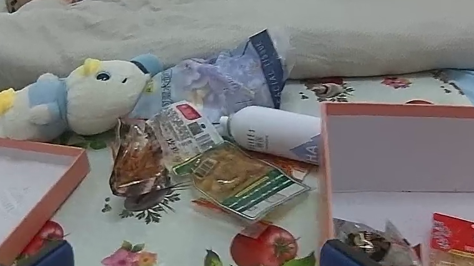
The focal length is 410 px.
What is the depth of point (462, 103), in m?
0.569
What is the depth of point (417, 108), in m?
0.387
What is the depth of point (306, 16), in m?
0.736
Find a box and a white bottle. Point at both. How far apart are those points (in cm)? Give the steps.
Box: pixel (402, 164), depth ~ 42.3 cm
White bottle: pixel (260, 129), depth ~ 51.6 cm
Difference across the image ~ 15.6 cm
Depth difference = 51.6 - 42.3 = 9.3 cm
Total distance = sqrt(difference across the image**2 + depth difference**2) = sqrt(15.6**2 + 9.3**2) = 18.2 cm
